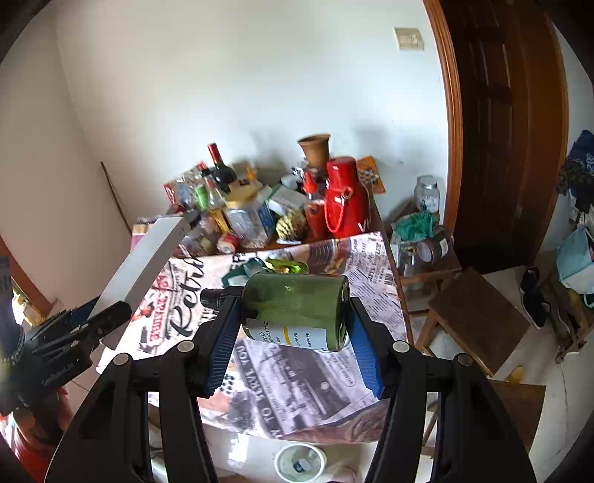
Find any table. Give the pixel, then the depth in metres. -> (334, 408), 0.270 meters
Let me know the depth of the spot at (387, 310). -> 0.377 meters
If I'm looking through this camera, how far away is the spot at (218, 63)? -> 0.557 meters
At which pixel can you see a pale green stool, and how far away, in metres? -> pale green stool not visible
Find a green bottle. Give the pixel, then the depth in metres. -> (294, 306), 0.099 meters
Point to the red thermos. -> (343, 196)
